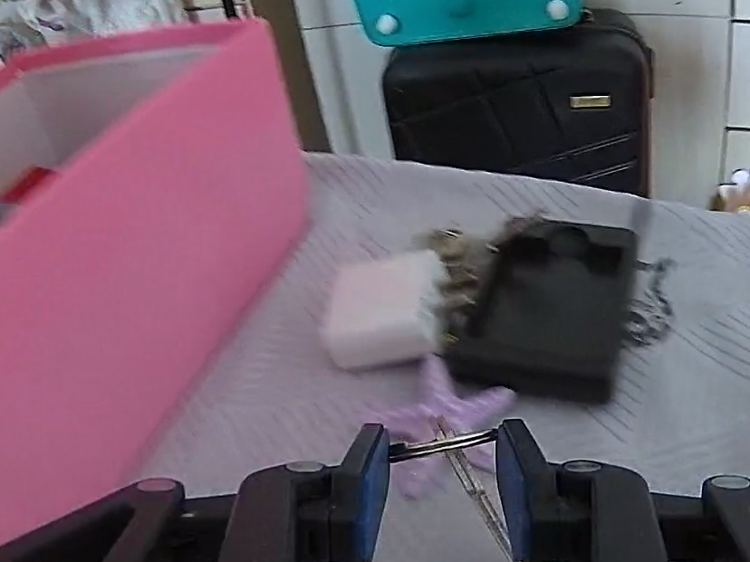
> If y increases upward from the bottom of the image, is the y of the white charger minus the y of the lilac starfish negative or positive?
positive
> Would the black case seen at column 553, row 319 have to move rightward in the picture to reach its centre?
no
